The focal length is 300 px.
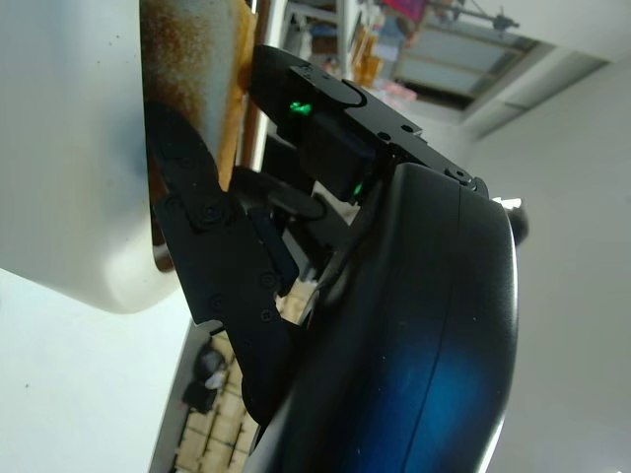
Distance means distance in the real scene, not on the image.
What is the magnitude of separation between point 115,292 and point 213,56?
0.298 feet

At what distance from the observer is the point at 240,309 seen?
0.07 meters

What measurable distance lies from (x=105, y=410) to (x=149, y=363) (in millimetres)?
100

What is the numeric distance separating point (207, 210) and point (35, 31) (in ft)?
0.19

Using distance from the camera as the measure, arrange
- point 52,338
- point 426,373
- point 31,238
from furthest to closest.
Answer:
1. point 52,338
2. point 31,238
3. point 426,373

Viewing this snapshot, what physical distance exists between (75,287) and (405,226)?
0.382ft

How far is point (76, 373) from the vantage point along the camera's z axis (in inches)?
12.61

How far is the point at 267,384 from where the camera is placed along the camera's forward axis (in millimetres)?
65

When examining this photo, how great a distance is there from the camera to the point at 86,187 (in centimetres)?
8.7

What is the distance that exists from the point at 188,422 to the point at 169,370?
3241 mm

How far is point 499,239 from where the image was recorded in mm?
67

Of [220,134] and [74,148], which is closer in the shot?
[74,148]

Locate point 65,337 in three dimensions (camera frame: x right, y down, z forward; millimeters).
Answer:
(-240, 104, 292)

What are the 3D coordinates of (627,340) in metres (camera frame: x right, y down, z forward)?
(1.861, 0.626, 1.657)

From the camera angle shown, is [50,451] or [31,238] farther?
[50,451]

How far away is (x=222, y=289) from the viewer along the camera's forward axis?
7.2 cm

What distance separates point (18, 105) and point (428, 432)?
0.12 meters

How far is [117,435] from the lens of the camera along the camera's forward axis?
0.45 m

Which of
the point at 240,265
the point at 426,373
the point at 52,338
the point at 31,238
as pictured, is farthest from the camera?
the point at 52,338

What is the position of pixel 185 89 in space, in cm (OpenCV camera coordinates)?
(-4.4, -5.2, 10.7)

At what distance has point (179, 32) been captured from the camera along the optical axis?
0.325 ft

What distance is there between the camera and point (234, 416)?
10.000 feet
